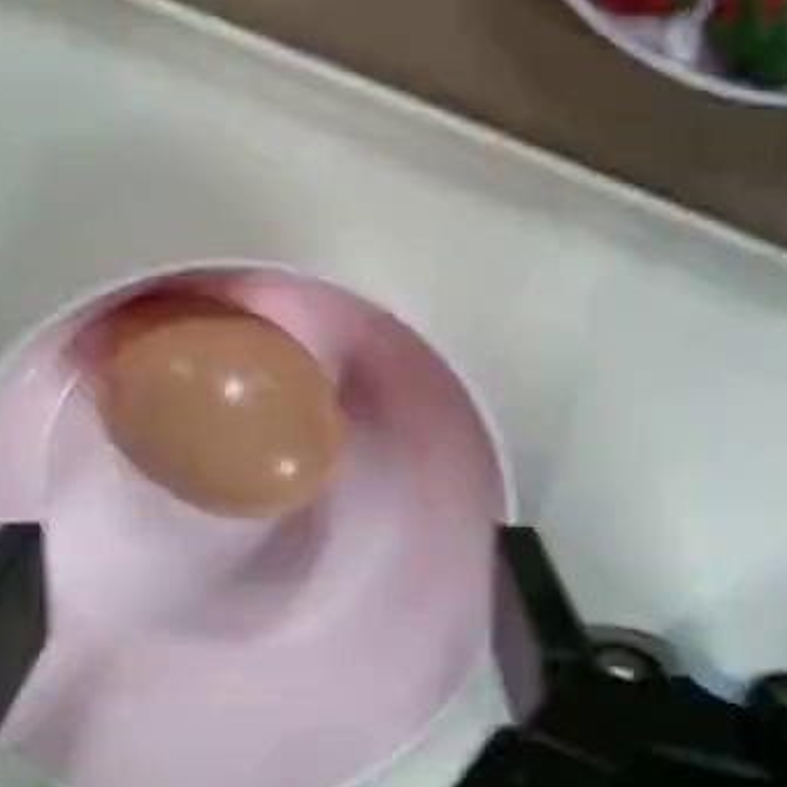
**Question:** Suppose a fan blew on the bowl at 237,665 from the side that faces away from the centre of the picture. Which way would it get pushed, left or right?
**Answer:** right

**Question:** Should a rope on the brown egg at 217,402 be pulled leftwards to centre it in the frame?
**Answer:** no

